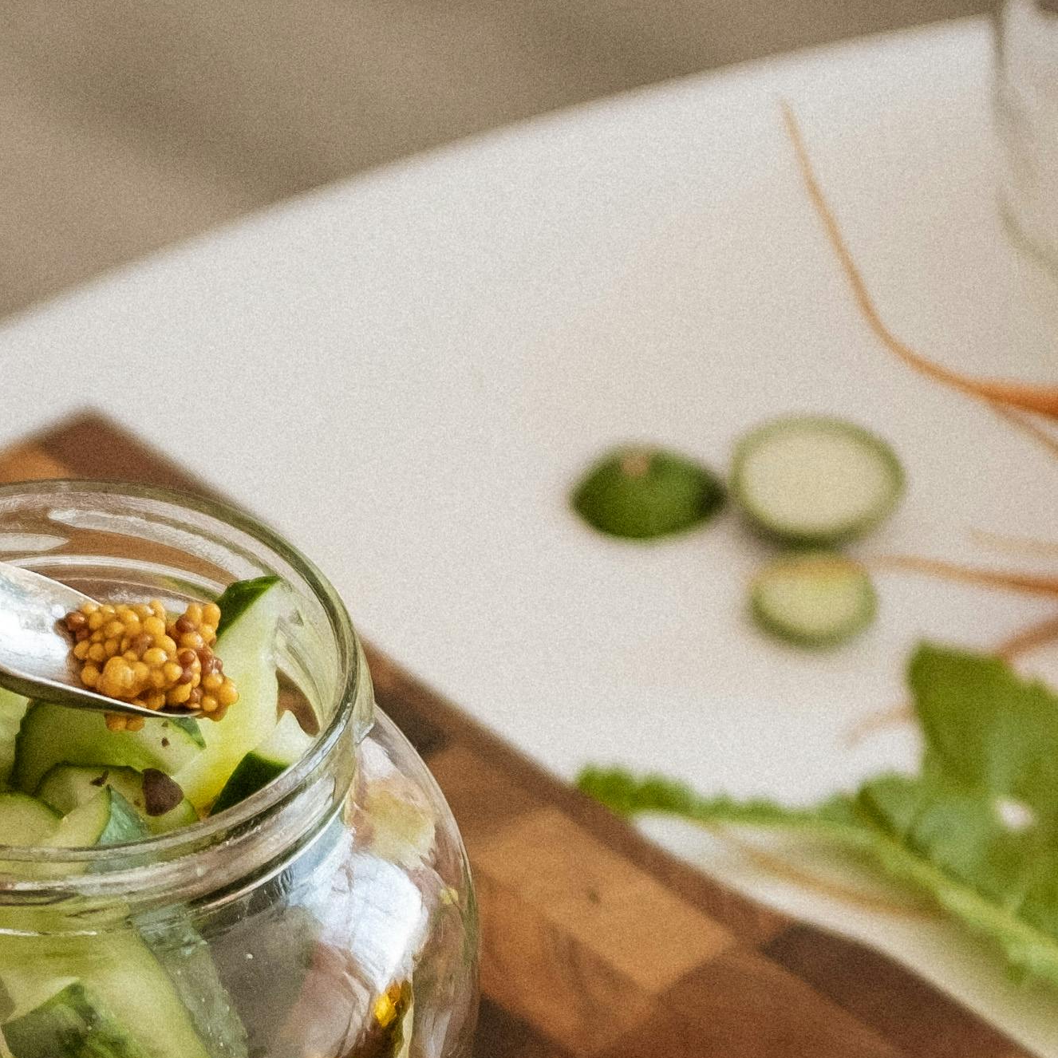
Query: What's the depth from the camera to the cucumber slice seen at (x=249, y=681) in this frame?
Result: 63.7 cm
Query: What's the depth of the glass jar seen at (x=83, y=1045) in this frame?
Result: 59.8 cm
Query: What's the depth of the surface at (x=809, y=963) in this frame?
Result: 73.7 cm
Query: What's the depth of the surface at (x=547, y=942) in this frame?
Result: 74.6 cm
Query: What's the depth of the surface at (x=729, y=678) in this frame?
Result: 82.8 cm
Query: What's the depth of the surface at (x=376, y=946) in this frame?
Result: 63.2 cm
